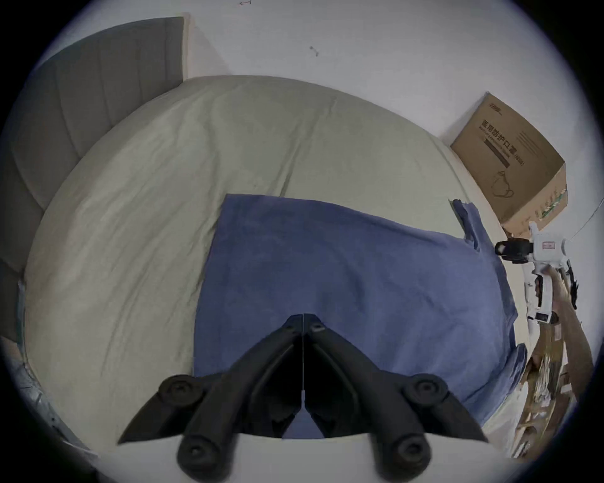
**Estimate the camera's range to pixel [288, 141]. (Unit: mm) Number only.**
271

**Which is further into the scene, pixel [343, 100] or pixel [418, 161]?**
pixel [343, 100]

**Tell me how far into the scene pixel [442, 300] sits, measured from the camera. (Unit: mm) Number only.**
187

